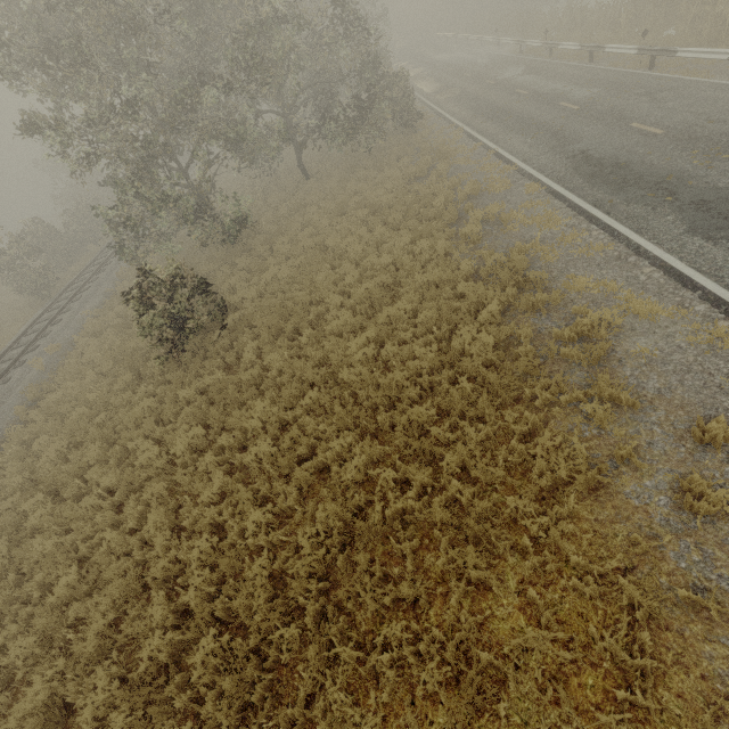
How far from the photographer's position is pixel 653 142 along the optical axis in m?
11.3

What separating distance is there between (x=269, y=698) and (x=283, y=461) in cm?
356

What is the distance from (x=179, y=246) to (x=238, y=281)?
150 inches

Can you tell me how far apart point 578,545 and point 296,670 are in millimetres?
4425

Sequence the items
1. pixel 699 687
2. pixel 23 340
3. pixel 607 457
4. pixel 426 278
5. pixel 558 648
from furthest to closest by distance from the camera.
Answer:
pixel 23 340, pixel 426 278, pixel 607 457, pixel 558 648, pixel 699 687

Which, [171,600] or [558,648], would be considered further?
[171,600]

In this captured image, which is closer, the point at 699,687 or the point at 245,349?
the point at 699,687

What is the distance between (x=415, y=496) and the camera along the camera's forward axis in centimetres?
629

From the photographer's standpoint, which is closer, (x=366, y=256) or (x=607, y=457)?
(x=607, y=457)

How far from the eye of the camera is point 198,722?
5215mm

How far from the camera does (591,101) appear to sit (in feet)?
50.2

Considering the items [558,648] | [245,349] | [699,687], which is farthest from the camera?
[245,349]

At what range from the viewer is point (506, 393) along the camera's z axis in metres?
7.33

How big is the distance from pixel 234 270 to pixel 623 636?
15.7 m

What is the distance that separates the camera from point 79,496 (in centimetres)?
931

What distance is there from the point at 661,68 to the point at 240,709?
25.1 meters

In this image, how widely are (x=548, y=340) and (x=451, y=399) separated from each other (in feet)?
8.36

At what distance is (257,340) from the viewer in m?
11.8

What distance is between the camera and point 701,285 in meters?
7.19

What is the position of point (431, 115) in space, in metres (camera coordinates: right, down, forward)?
(4.21, -15.72, 23.02)

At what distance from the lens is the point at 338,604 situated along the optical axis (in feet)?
18.6

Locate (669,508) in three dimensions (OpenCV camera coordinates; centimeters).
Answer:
(417, 197, 499)

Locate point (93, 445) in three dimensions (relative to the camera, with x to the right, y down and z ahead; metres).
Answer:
(-7.16, 2.16, 9.65)
